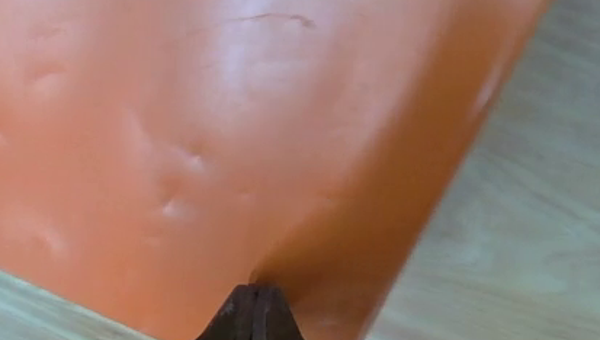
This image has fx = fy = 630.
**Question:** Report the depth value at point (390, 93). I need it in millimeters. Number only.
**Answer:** 122

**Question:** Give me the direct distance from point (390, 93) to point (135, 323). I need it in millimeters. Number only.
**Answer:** 83

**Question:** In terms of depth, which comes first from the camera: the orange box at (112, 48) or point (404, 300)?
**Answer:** orange box at (112, 48)

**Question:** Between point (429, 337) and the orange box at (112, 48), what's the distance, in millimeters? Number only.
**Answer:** 152

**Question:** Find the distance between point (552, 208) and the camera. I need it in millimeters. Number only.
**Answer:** 193

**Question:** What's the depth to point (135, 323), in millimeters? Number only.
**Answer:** 151

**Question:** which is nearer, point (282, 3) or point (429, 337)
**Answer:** point (282, 3)

